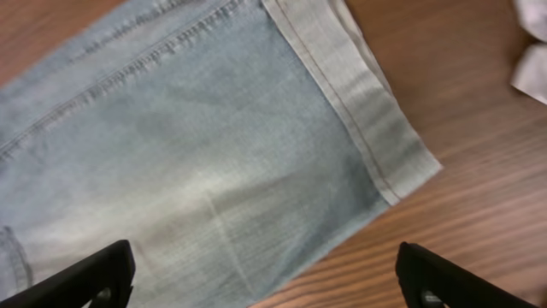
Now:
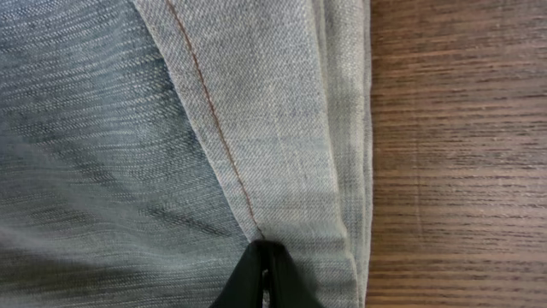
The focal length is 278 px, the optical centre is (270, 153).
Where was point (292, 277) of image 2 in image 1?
on the gripper
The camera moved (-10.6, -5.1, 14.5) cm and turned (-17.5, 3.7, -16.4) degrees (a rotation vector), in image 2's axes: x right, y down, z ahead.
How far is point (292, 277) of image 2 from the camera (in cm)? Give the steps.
In image 1: it moves with the camera, so can't triangulate
Depth by eye ≈ 6.7 cm
